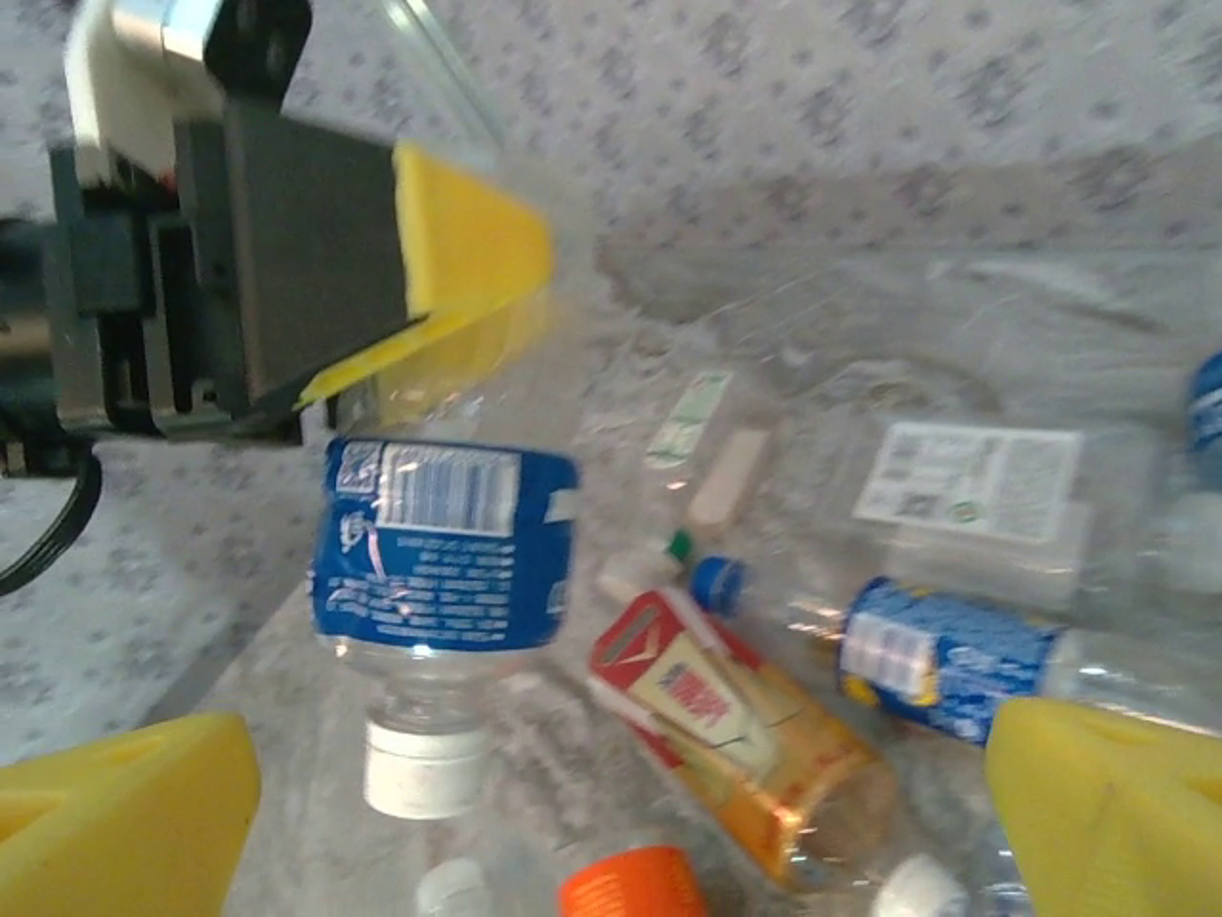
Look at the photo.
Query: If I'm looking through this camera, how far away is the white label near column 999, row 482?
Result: roughly 13.0 inches
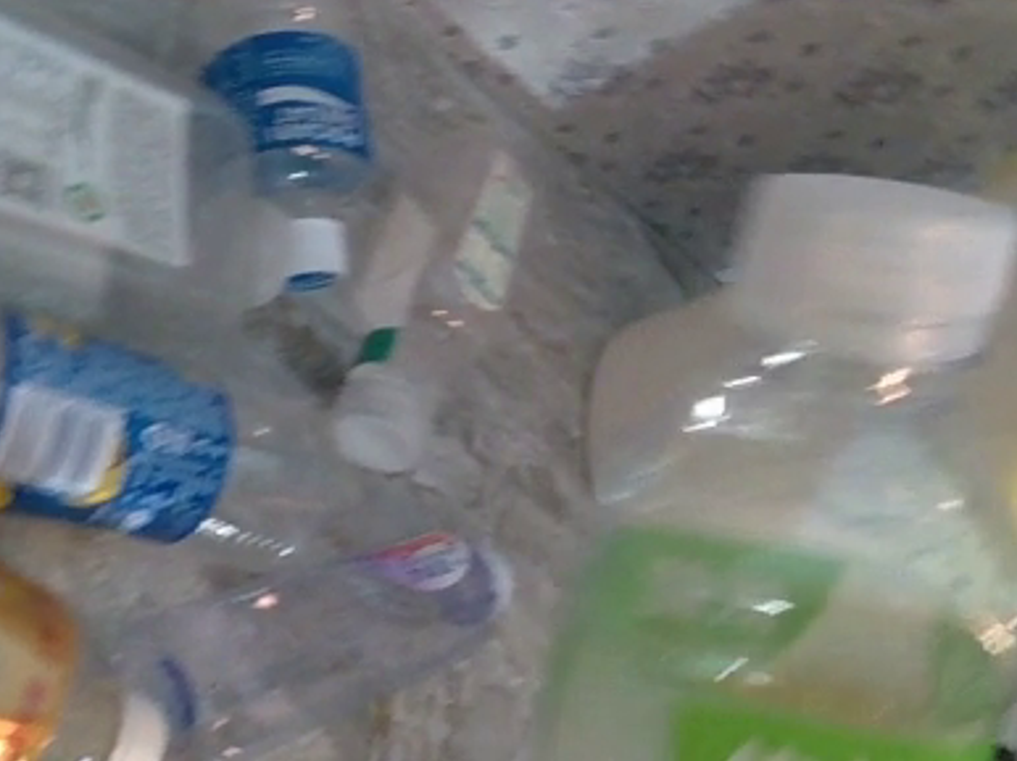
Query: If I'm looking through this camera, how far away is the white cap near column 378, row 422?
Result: roughly 16.1 inches
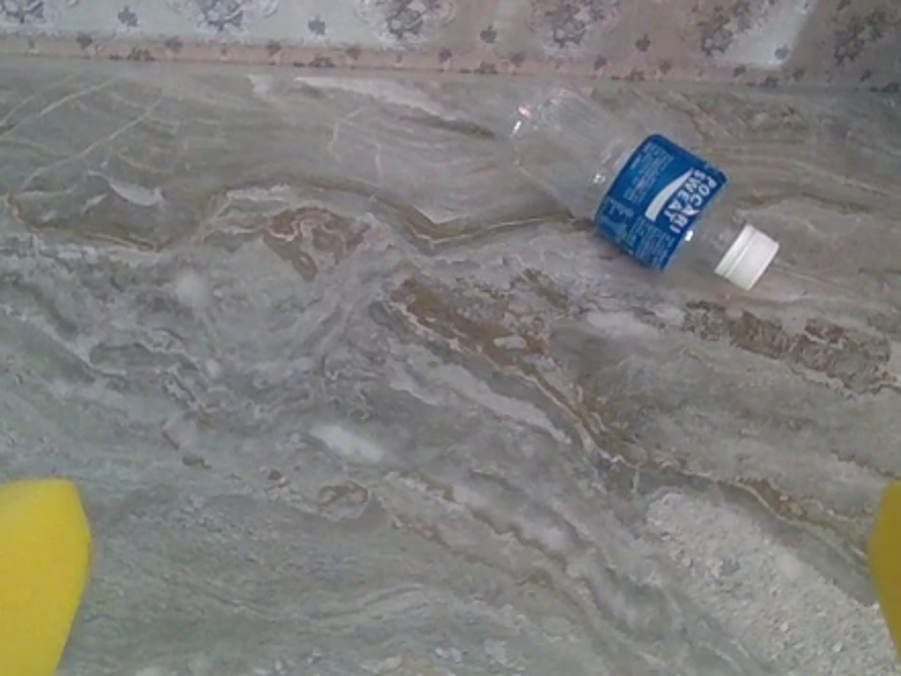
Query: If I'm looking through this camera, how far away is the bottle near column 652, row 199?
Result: roughly 16.2 inches
